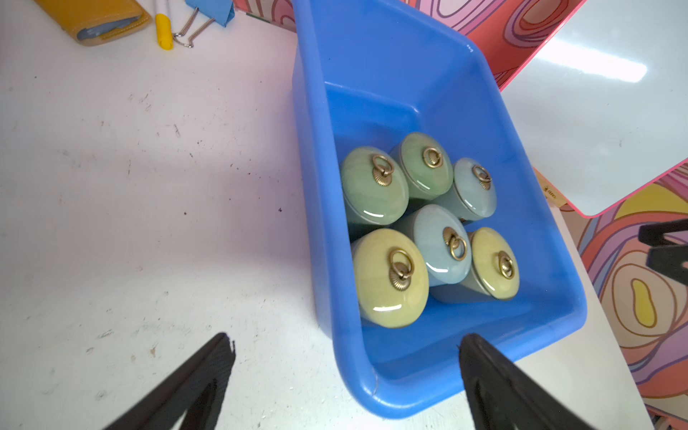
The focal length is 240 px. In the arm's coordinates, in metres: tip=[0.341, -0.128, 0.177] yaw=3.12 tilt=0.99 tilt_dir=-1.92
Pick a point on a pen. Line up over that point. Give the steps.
Pen: at (163, 24)
Where the gripper would land: (269, 340)
Gap right in the picture ≈ -0.164 m
Gap up in the picture ≈ 0.307 m
Picture right, in the arm's axes = (cos(yaw), sin(yaw)) = (cos(3.12), sin(3.12)) = (-1.000, 0.022)
Picture up, in the arm's axes = (-sin(yaw), cos(yaw)) = (-0.022, -1.000)
Move = gap right × picture right + gap up × picture up = -0.164 × (-1.000, 0.022) + 0.307 × (-0.022, -1.000) = (0.157, -0.311) m
Goal = tip + move = (0.341, -0.128) + (0.157, -0.311) = (0.498, -0.439) m
Distance to move = √(0.157² + (-0.311)²) = 0.348 m
Lined up before moving (within 0.02 m)? 0.348 ≥ 0.02, so no
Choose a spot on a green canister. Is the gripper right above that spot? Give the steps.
Green canister: at (373, 181)
Where the gripper would land: (269, 340)
Gap right in the picture ≈ 0.061 m
Gap up in the picture ≈ 0.126 m
Picture right, in the arm's axes = (cos(yaw), sin(yaw)) = (cos(3.12), sin(3.12)) = (-1.000, 0.022)
Picture up, in the arm's axes = (-sin(yaw), cos(yaw)) = (-0.022, -1.000)
Move = gap right × picture right + gap up × picture up = 0.061 × (-1.000, 0.022) + 0.126 × (-0.022, -1.000) = (-0.064, -0.125) m
Goal = tip + move = (0.341, -0.128) + (-0.064, -0.125) = (0.277, -0.253) m
Distance to move = √((-0.064)² + (-0.125)²) = 0.140 m
Lined up (within 0.02 m)? 0.140 ≥ 0.02, so no
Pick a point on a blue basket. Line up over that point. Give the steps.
Blue basket: at (390, 75)
Where the gripper would land: (269, 340)
Gap right in the picture ≈ 0.132 m
Gap up in the picture ≈ 0.355 m
Picture right, in the arm's axes = (cos(yaw), sin(yaw)) = (cos(3.12), sin(3.12)) = (-1.000, 0.022)
Picture up, in the arm's axes = (-sin(yaw), cos(yaw)) = (-0.022, -1.000)
Move = gap right × picture right + gap up × picture up = 0.132 × (-1.000, 0.022) + 0.355 × (-0.022, -1.000) = (-0.140, -0.352) m
Goal = tip + move = (0.341, -0.128) + (-0.140, -0.352) = (0.201, -0.480) m
Distance to move = √((-0.140)² + (-0.352)²) = 0.379 m
Lined up before moving (within 0.02 m)? 0.379 ≥ 0.02, so no
